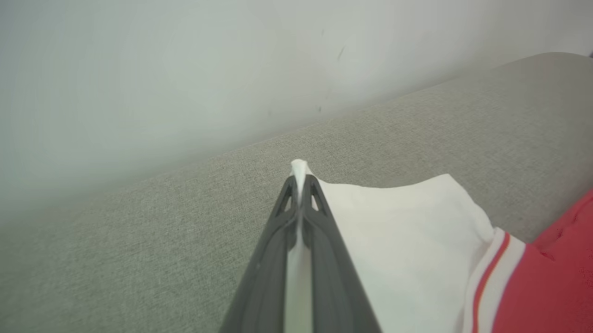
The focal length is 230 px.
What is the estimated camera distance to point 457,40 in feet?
1.35

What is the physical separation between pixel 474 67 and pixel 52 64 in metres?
0.72

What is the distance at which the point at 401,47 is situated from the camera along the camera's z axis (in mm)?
368

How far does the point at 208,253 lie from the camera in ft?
0.45

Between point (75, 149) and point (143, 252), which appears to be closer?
point (143, 252)

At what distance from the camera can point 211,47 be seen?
0.25 metres

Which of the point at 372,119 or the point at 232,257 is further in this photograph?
the point at 372,119

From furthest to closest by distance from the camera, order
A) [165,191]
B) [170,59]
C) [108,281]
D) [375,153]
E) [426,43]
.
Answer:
[426,43], [170,59], [375,153], [165,191], [108,281]

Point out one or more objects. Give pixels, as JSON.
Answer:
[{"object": "white sleeve", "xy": [398, 231]}]

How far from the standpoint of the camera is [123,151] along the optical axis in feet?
0.95

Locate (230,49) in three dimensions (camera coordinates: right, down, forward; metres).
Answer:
(-0.079, -0.151, 0.262)

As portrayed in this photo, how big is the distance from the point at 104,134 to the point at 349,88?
0.36 meters

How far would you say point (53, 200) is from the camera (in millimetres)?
284

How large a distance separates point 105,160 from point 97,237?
0.19 m

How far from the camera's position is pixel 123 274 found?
0.425 ft

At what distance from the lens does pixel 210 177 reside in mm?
186

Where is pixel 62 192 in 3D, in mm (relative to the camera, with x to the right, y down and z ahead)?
(-315, 21, 287)

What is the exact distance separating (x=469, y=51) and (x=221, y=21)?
1.624 ft
